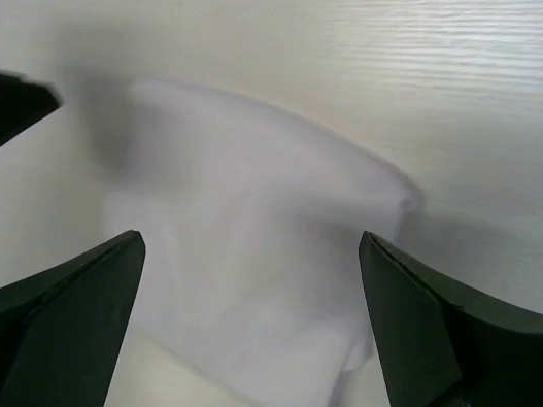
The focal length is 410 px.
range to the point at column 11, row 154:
42.5 cm
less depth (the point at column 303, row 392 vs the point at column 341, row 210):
The point at column 341, row 210
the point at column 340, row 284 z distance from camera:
28.6 cm
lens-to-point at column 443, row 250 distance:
24.8 cm
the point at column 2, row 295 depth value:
8.5 cm
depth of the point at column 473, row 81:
21.8 cm
